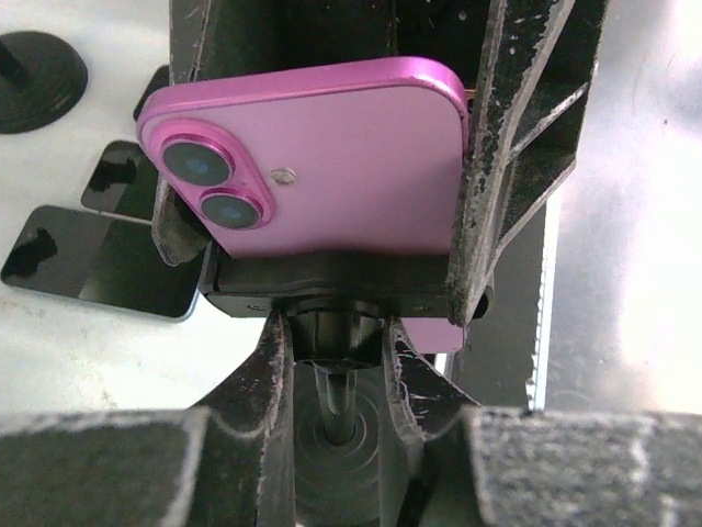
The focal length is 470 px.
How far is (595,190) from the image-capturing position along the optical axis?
402 millimetres

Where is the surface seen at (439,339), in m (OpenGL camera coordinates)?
(0.029, -0.025, -0.154)

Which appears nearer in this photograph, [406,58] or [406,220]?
[406,58]

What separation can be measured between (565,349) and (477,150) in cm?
29.4

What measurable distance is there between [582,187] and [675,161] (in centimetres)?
9.5

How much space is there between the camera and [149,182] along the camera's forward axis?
38.9 cm

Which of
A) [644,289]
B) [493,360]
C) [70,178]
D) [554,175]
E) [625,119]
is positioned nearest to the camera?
[554,175]

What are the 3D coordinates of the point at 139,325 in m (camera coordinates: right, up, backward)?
(-0.154, -0.045, -0.345)

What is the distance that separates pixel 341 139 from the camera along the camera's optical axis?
0.309ft

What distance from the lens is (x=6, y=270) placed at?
354 mm

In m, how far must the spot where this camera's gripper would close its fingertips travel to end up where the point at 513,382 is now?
0.23

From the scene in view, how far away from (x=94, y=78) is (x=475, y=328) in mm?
410

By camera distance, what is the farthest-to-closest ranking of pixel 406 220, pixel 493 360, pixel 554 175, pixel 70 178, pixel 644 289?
1. pixel 70 178
2. pixel 644 289
3. pixel 493 360
4. pixel 554 175
5. pixel 406 220

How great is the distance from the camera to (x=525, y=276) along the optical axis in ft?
1.20

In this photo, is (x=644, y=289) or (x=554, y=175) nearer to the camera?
(x=554, y=175)

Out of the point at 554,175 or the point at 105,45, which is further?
the point at 105,45

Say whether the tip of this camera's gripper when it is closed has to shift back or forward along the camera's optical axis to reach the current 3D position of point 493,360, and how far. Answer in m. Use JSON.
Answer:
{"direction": "forward", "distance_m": 0.188}

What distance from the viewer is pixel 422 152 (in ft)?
0.31

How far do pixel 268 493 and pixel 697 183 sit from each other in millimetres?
481

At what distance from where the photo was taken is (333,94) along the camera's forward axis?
86mm

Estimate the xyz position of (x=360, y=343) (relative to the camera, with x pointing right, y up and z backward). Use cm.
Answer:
(0.2, -2.1, -12.2)

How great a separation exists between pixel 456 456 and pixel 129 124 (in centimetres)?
45.7

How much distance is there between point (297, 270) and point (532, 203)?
67 mm

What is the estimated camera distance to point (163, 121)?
3.77 inches

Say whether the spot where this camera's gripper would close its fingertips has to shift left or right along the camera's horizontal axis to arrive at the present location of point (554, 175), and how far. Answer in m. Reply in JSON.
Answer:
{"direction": "right", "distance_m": 0.060}

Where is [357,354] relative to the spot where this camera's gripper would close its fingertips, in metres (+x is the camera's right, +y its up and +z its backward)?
(0.003, -0.005, 0.029)

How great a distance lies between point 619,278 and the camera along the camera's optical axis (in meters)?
0.37
